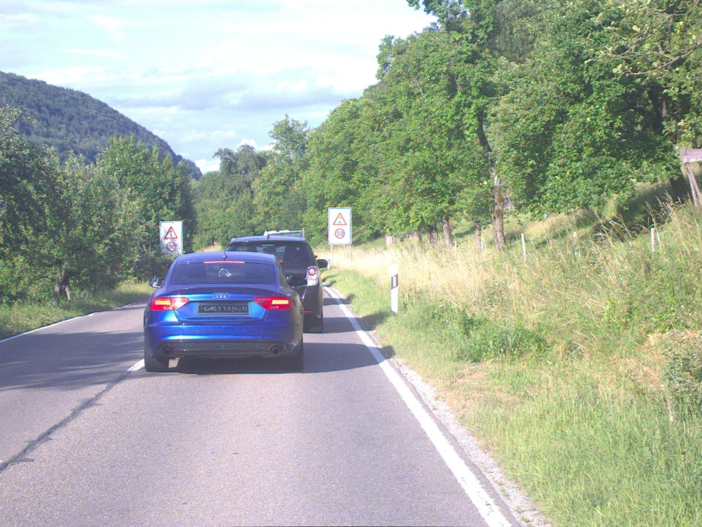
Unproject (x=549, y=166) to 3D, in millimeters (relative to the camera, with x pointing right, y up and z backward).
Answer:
(5100, 2479, -38733)

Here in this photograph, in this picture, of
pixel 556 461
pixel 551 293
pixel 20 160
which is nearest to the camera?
pixel 556 461

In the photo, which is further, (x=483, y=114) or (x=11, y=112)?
(x=483, y=114)

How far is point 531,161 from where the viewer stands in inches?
1490

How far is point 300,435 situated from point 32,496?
10.6ft

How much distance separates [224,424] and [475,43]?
104 feet

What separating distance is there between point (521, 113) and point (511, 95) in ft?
11.6

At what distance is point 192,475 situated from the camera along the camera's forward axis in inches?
383

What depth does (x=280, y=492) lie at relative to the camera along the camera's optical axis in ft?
30.2

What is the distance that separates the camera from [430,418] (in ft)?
42.7

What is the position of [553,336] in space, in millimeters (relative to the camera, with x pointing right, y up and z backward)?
(2547, -907, -18918)

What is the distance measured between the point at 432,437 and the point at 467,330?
8991mm

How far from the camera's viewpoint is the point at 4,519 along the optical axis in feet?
26.8

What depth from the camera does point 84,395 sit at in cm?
1499

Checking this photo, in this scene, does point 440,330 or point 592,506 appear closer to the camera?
point 592,506

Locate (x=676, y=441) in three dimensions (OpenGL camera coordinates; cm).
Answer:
(199, -108, -921)

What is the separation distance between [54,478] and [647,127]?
99.9ft

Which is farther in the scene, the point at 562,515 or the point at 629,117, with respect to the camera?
the point at 629,117

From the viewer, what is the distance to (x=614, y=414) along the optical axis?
10.6 m

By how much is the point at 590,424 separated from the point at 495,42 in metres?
32.9

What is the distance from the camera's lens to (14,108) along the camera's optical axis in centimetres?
4201

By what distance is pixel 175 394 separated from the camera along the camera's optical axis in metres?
14.9

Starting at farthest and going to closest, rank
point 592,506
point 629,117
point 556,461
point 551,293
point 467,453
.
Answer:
point 629,117 → point 551,293 → point 467,453 → point 556,461 → point 592,506
